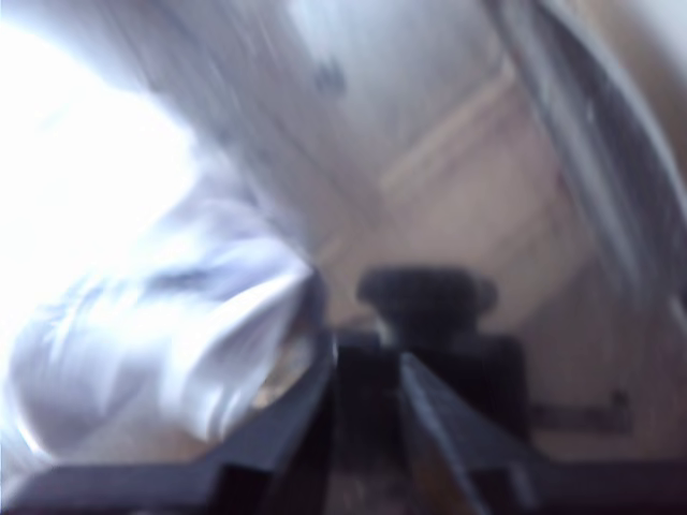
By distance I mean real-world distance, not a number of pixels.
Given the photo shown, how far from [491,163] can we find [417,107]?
0.027m

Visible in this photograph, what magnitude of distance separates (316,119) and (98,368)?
101 mm

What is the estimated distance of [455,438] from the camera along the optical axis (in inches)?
3.40

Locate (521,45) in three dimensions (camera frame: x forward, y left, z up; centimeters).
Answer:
(13.7, -4.6, 6.2)

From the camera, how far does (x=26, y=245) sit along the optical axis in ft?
0.529

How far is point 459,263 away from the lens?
0.447 feet

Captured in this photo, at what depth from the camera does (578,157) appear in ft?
0.433

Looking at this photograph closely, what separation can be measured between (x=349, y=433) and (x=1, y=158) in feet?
0.494

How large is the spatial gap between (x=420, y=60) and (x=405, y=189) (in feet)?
0.126

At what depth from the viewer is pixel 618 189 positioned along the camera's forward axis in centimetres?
13.0

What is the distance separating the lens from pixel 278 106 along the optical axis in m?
0.150

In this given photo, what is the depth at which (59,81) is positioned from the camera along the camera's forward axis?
165 millimetres

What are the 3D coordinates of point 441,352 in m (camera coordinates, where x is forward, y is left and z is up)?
(0.136, -0.024, -0.024)

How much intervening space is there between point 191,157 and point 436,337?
9.5 cm

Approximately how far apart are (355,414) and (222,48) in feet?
0.395

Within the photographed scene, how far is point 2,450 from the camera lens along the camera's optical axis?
15.9cm

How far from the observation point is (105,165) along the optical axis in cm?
16.1

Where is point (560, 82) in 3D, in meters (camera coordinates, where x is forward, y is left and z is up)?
(0.134, -0.056, 0.051)
